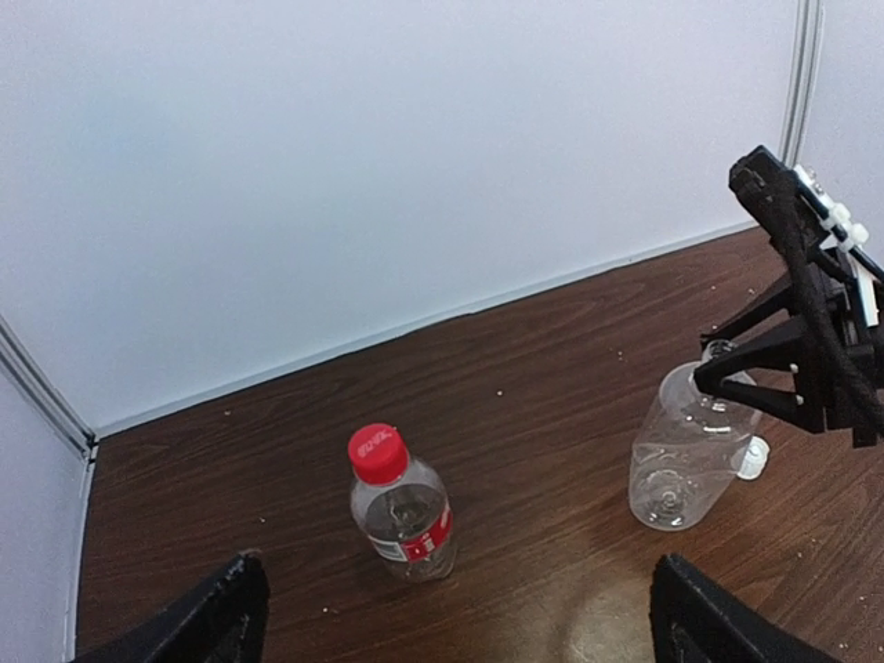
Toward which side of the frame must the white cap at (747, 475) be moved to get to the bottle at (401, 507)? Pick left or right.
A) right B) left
B) left
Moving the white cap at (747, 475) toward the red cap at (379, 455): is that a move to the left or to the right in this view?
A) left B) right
A) left
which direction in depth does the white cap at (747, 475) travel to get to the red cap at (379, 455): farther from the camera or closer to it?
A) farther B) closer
B) closer
